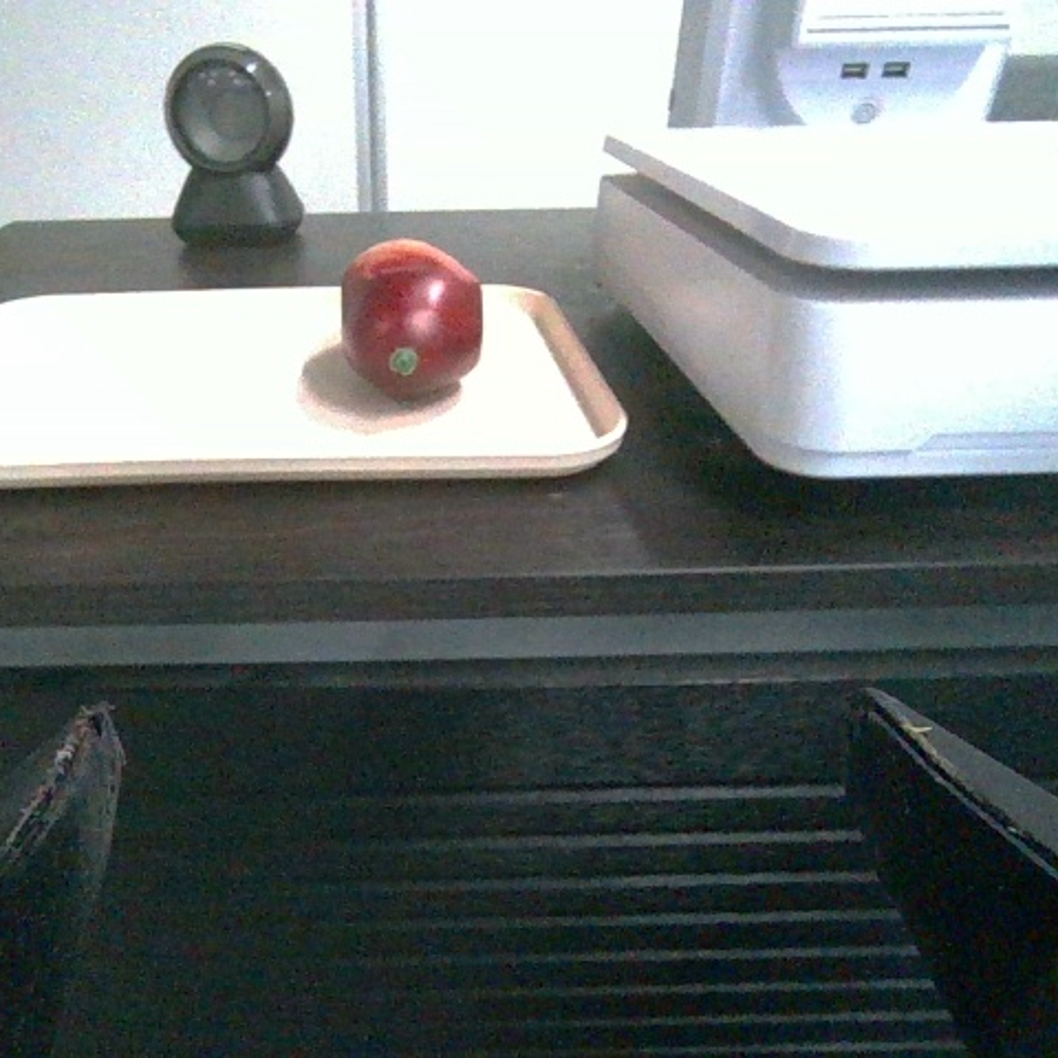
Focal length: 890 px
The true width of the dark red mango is 2.2 in.
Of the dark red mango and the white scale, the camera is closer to the white scale.
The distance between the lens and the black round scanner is 25.9 in.
